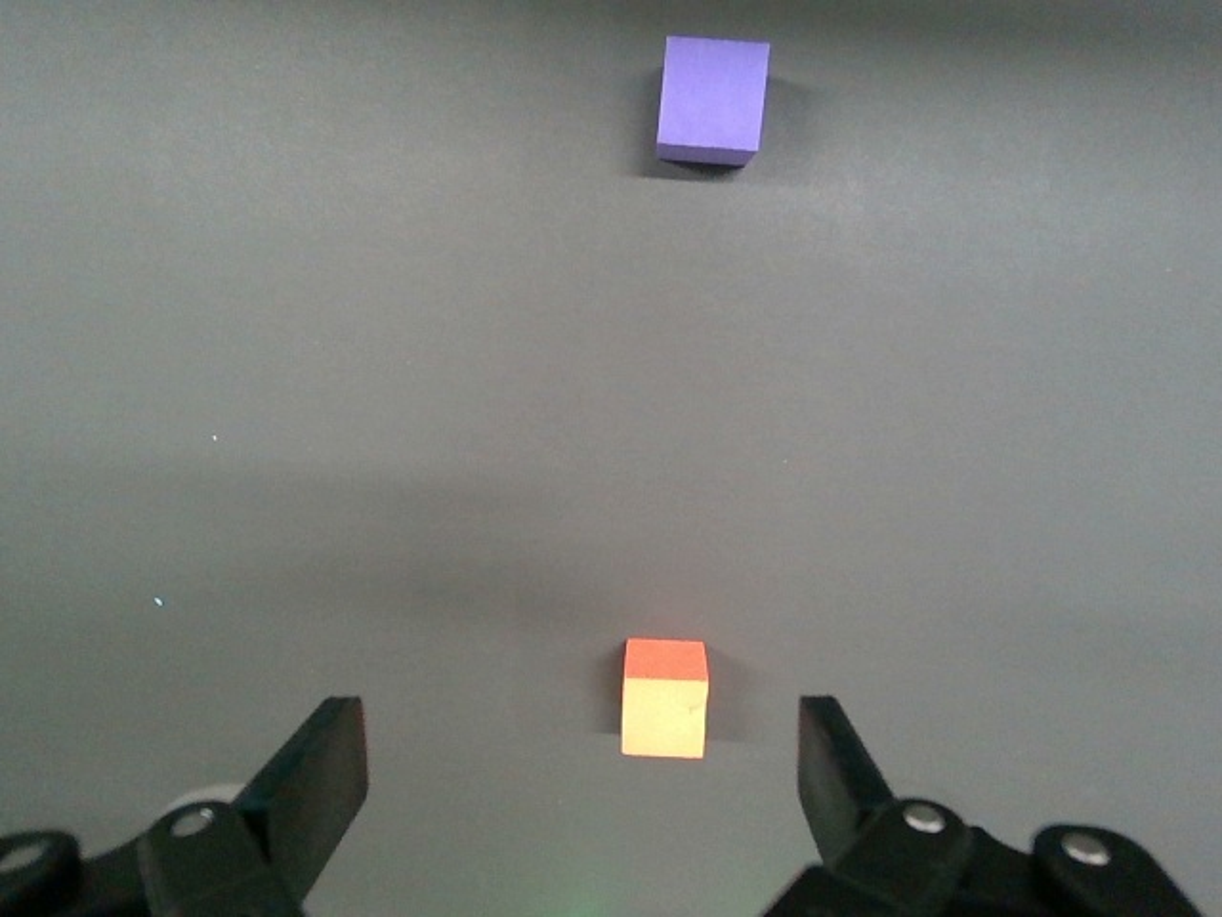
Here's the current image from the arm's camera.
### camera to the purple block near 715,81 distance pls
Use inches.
About 16.8 in from the camera.

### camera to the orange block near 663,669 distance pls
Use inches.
About 21.1 in from the camera.

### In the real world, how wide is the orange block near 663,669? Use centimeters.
It's about 5.9 cm across.

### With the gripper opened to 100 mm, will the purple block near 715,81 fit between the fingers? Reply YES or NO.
YES

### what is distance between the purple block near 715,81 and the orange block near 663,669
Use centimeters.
It comes to 38.8 cm.

